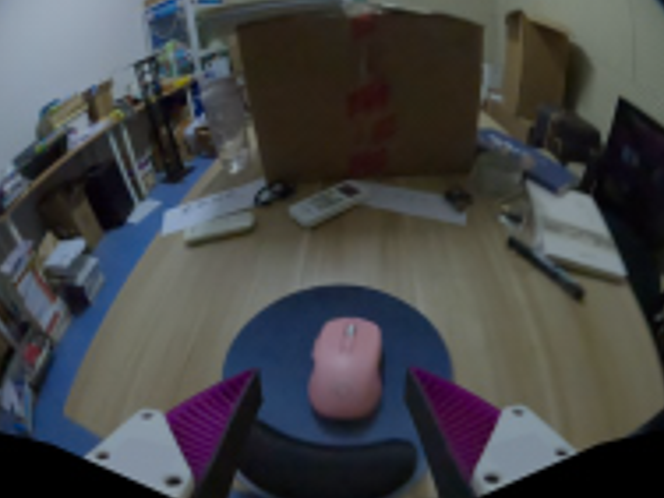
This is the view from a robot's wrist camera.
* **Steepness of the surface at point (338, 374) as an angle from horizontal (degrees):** 4
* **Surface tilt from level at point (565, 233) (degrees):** 1
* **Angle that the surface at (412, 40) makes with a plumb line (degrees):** 2
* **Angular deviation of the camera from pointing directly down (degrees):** 50
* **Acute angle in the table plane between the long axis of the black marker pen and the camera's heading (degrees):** 29
